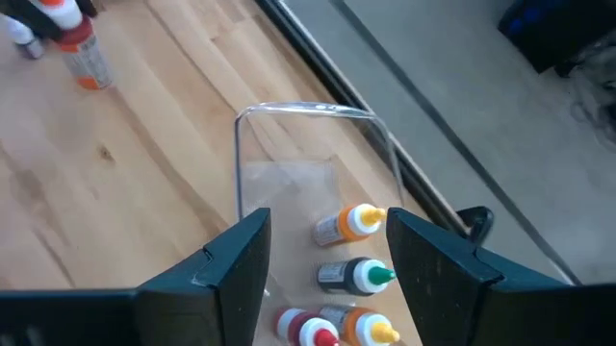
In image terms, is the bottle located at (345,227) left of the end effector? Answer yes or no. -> No.
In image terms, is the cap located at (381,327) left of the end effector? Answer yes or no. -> No.
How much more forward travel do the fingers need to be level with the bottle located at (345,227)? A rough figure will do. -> 0.16 metres.
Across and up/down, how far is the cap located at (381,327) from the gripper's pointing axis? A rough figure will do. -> Right by 0.05 metres / down by 0.15 metres.
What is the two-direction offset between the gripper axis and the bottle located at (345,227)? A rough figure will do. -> Right by 0.02 metres / down by 0.10 metres.
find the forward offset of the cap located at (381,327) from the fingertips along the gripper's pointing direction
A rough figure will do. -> 0.09 metres.
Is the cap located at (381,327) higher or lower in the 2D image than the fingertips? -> Lower.
